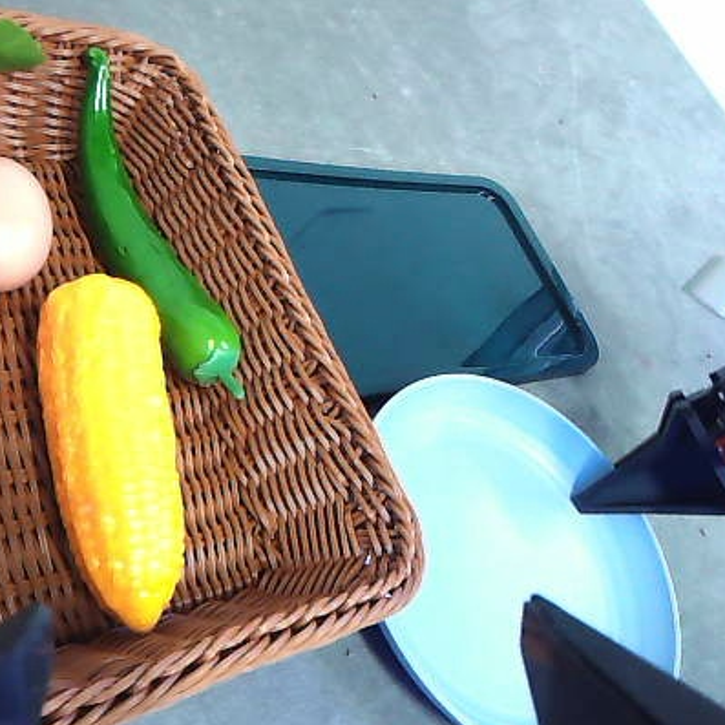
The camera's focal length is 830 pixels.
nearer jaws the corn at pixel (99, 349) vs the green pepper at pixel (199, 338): The corn
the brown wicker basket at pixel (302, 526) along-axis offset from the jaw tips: 20.5 centimetres
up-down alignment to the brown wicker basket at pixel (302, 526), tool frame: Down: 9.2 centimetres
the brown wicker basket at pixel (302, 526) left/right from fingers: Right: 0.4 centimetres
